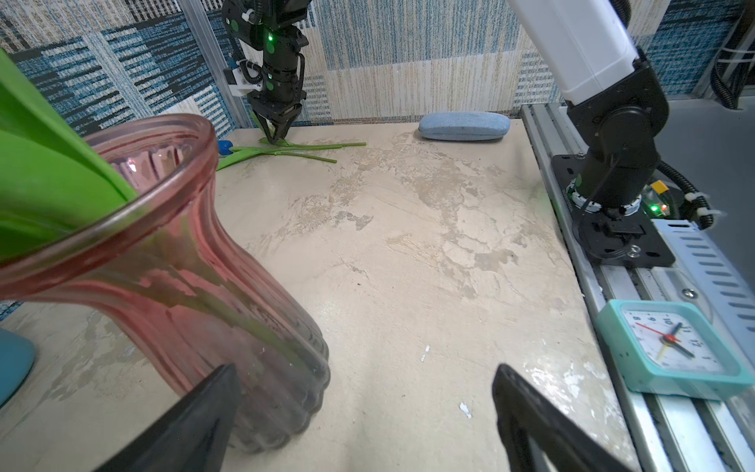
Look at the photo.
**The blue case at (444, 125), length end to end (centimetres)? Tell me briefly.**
Probably 15.9 centimetres.

